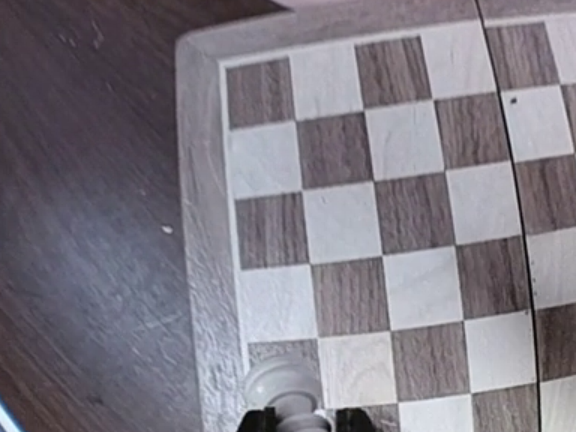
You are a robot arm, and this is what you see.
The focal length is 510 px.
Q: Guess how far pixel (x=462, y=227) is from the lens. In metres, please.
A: 0.197 m
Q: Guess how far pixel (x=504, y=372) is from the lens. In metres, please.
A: 0.188 m
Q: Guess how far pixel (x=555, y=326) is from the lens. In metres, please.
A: 0.185 m
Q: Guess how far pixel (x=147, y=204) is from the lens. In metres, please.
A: 0.253 m
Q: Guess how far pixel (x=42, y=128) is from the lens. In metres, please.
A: 0.273 m
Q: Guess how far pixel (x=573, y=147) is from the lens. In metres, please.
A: 0.190 m
